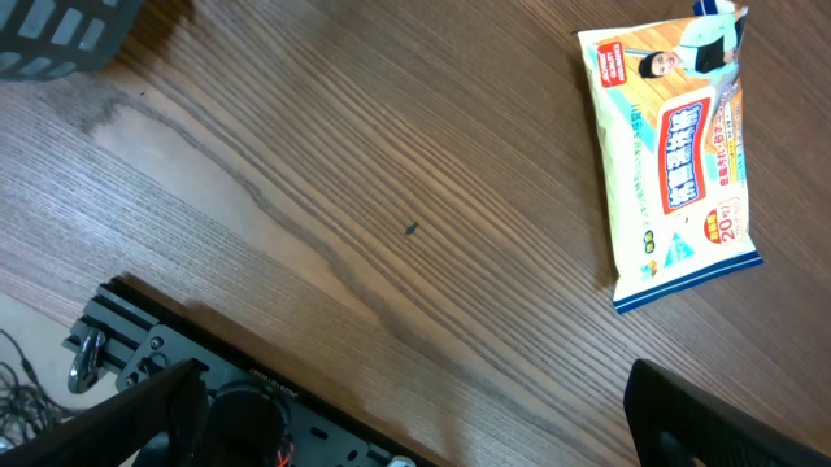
1. Determine the left-right offset of the colourful snack packet near 662,65 from the fingertips. I need it in cm. No need to be exact. Return JSON. Positive means right.
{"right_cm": 17}
2. wrist camera vertical offset from the gripper's centerline to the colourful snack packet near 662,65
I need it in cm. No need to be exact. Return JSON. Positive means down.
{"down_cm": -5}
3. Estimate how much forward motion is left before the fingertips come level with the colourful snack packet near 662,65. I need it in cm. No need to be exact. Return JSON.
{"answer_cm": 24}
